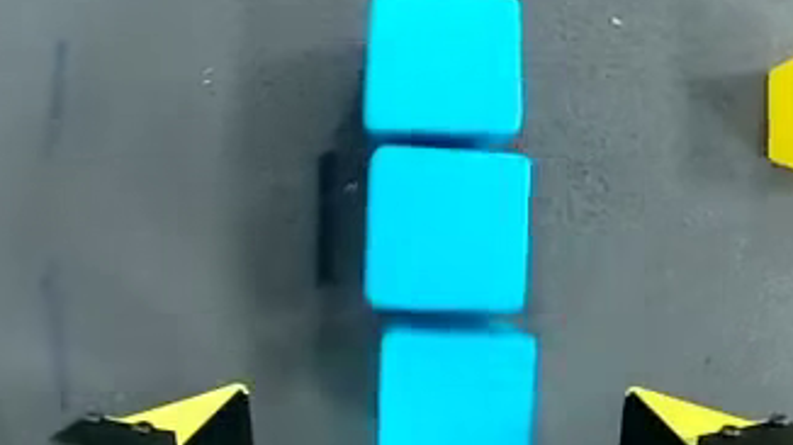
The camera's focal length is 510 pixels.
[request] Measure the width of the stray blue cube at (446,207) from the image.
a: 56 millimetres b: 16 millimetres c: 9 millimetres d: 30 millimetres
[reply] d
